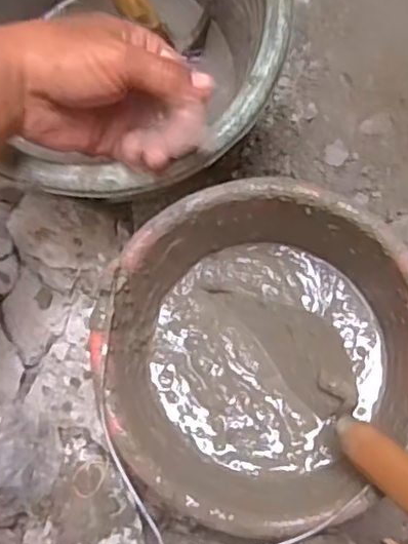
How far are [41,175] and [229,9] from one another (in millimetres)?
241

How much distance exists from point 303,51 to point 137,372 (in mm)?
366

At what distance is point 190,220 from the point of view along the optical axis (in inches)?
18.59

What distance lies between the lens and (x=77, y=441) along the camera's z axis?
63.1cm

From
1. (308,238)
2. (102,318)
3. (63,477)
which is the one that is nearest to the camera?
(102,318)

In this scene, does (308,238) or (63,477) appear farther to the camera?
(63,477)

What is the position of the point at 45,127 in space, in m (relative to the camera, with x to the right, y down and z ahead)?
(-0.098, -0.090, 0.439)

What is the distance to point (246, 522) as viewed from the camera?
1.429 feet

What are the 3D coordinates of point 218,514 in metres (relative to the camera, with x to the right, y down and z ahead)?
(0.010, 0.164, 0.434)

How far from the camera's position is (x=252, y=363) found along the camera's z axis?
525mm

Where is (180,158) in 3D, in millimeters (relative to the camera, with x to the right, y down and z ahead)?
(-14, -77, 460)

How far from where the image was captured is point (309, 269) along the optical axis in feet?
1.779

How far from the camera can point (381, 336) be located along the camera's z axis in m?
0.508

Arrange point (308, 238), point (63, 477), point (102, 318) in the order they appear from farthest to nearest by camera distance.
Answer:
1. point (63, 477)
2. point (308, 238)
3. point (102, 318)

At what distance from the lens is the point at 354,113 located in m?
0.641

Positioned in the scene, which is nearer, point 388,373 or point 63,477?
point 388,373

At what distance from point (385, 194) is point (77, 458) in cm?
39.1

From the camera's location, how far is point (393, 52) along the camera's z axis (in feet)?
2.133

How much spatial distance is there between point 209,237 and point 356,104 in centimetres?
23.8

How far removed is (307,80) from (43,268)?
0.315 metres

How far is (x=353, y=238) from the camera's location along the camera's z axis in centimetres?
48.0

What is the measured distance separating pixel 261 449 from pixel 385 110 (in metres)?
0.351
